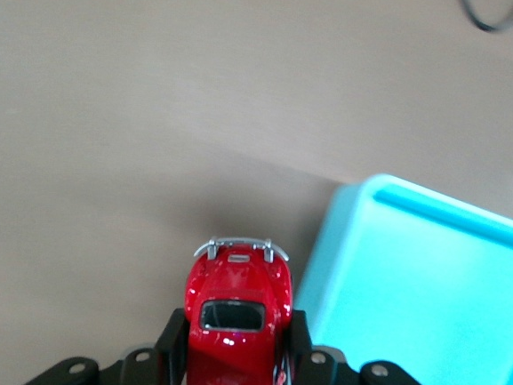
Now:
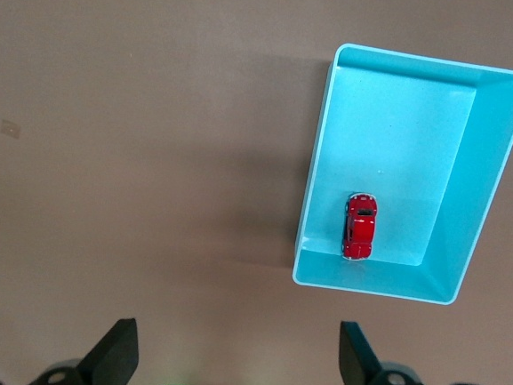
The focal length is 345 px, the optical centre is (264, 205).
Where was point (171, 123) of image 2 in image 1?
[57, 231]
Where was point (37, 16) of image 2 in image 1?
out of view
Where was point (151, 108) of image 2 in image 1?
[27, 200]
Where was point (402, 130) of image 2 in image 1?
[436, 308]
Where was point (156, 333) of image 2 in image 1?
out of view
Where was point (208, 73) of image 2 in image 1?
[137, 164]
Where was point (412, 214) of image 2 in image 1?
out of view
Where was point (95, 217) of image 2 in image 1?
out of view
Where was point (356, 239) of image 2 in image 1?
out of view
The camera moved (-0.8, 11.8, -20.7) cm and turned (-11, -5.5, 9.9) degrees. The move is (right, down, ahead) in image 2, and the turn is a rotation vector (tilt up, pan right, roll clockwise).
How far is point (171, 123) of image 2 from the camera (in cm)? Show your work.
In image 1: (57, 231)
Lens distortion: small
Corrected for the turn = (57, 231) rotated by (11, 5.5, -9.9) degrees = (102, 196)
Shift in y = 196 - 123 = 73 px
Pixels from centre = 196 - 205 = -9 px
Depth = (focal length × move down - pixels from centre × move ahead) / shift = (345 × 11.8 - (-9) × (-20.7)) / 73 = (4071 - 186.3) / 73 = 3884.7 / 73 = 53.2 cm
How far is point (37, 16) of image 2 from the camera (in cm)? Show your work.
In image 1: out of view, so can't triangulate
Depth ≈ 48.5 cm
